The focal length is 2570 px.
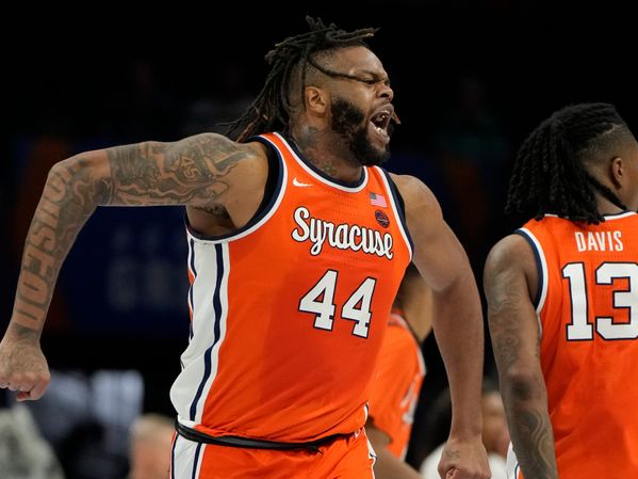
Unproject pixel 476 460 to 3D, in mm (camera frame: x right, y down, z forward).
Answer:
(511, 715, 8319)

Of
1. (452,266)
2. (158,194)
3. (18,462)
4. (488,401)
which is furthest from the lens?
(18,462)

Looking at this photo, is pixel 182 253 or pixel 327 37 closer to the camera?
pixel 327 37

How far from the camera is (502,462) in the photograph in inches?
546

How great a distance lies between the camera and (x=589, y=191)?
8145 millimetres

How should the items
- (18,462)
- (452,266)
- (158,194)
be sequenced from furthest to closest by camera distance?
(18,462)
(452,266)
(158,194)

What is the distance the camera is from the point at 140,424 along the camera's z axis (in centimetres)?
1312

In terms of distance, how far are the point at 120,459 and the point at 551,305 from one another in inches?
590

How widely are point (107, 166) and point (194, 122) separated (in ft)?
45.5

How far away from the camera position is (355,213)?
7.80 meters

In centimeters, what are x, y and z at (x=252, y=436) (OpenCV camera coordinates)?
(-20, 59, 763)

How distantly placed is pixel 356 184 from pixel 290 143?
26 cm

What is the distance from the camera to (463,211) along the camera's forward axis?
2120cm

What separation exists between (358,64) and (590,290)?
1.02 metres

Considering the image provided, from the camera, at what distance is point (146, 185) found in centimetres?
707

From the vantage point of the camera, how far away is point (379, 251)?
25.7 ft

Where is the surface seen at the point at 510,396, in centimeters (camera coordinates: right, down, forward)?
(57, 46, 760)

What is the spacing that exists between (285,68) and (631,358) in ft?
4.95

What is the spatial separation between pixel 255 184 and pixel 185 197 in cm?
29

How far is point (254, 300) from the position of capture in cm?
751

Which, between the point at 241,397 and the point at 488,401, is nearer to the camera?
the point at 241,397

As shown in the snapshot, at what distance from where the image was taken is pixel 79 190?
696 centimetres

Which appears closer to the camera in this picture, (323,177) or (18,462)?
(323,177)
